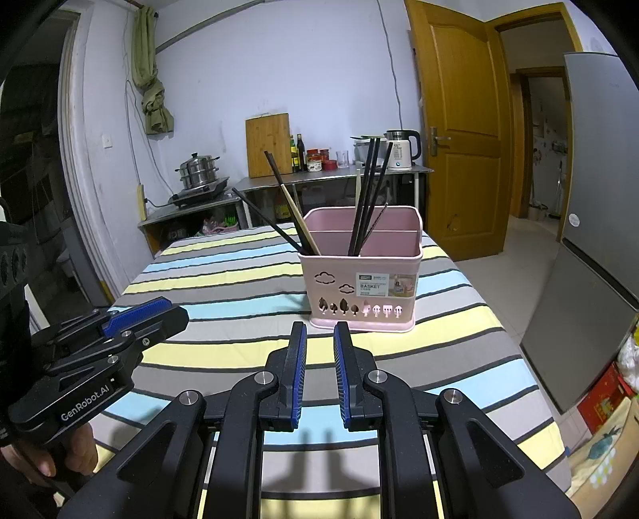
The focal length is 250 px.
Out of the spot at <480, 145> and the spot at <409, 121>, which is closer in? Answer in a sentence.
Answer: Looking at the spot at <480, 145> and the spot at <409, 121>, what sits nearer the lens is the spot at <480, 145>.
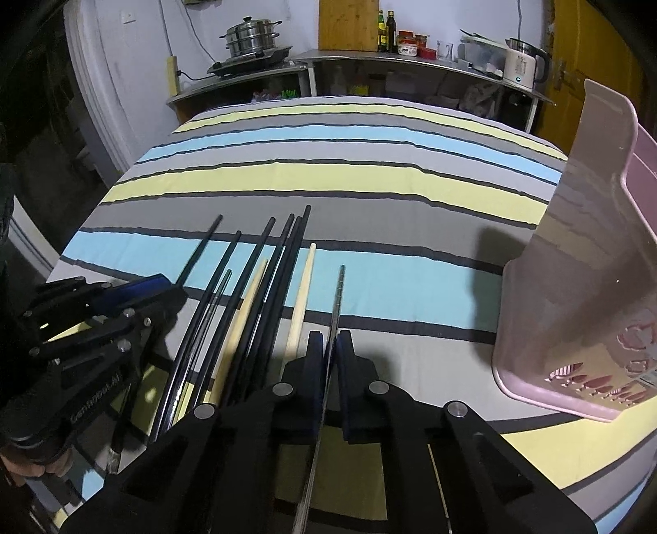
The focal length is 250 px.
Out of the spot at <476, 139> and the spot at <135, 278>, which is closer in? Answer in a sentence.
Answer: Looking at the spot at <476, 139> and the spot at <135, 278>, what sits nearer the lens is the spot at <135, 278>.
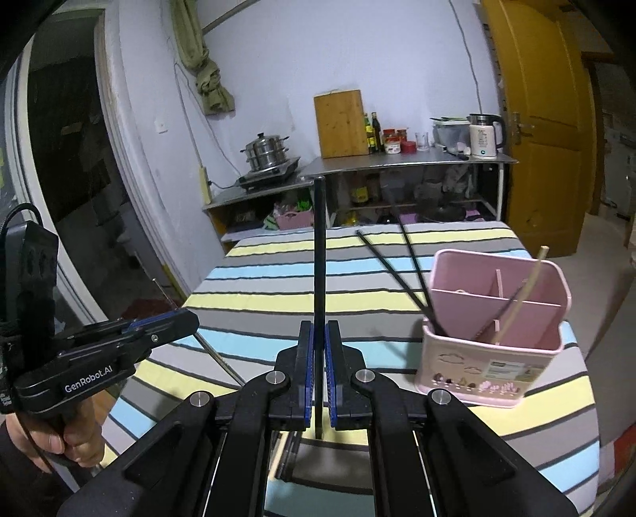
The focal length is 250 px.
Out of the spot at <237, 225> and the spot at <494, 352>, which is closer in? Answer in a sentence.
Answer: Looking at the spot at <237, 225> and the spot at <494, 352>, what sits nearer the lens is the spot at <494, 352>.
